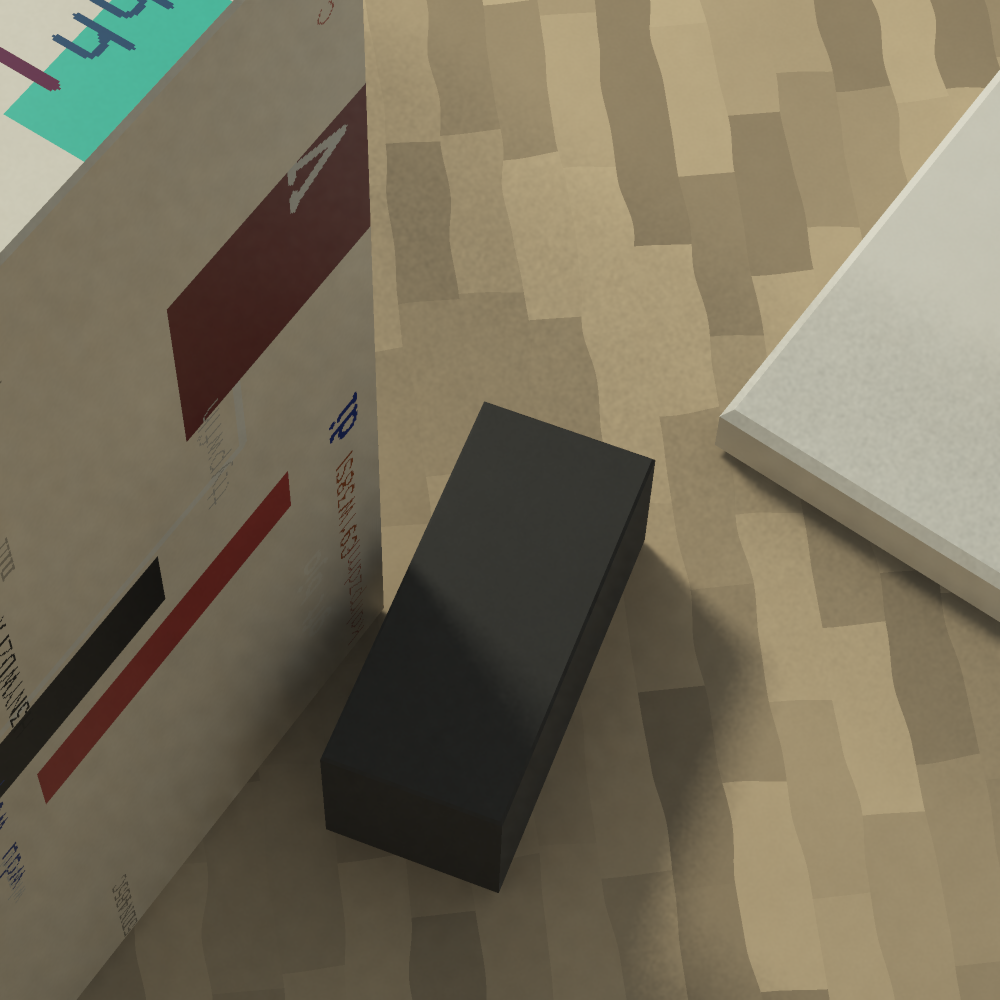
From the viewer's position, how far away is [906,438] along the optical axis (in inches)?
21.94

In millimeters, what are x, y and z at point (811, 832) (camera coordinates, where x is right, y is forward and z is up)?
(58, 533, -62)

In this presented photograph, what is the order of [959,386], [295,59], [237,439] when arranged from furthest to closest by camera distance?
[959,386] → [237,439] → [295,59]

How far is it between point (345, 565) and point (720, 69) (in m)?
0.164

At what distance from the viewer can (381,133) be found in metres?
0.609

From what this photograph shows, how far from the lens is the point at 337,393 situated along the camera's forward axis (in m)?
0.467

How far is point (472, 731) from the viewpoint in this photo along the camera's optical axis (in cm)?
50.6

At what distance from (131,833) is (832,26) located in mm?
249

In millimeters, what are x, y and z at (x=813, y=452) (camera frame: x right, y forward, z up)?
(61, 555, 9)

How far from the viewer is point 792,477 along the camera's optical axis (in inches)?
22.09

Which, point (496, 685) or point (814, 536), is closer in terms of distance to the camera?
point (496, 685)

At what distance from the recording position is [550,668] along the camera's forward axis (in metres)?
0.512

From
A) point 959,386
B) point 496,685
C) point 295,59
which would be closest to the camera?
point 295,59

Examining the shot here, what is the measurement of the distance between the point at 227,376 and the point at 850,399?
177 mm

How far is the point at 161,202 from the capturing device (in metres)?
0.371

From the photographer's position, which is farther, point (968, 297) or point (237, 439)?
point (968, 297)

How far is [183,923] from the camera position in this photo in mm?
522

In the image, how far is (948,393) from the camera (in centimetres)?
56.2

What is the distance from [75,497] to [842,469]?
0.201m

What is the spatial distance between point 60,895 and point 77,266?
0.153 metres

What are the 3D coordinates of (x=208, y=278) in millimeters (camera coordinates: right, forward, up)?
(-40, 397, 31)

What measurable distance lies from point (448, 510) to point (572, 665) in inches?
1.47
